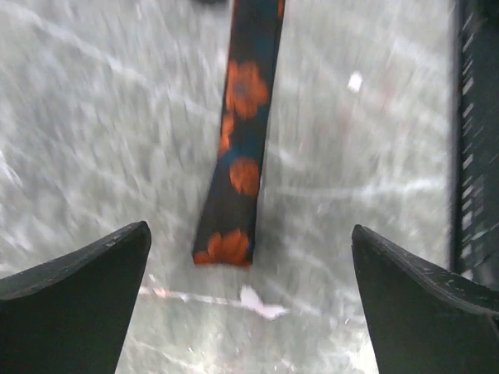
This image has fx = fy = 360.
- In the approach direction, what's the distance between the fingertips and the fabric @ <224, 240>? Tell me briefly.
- Along the tool axis, the fabric @ <224, 240> sits beyond the tool tip by 1.0 inches.
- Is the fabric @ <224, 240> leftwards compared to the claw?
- Yes
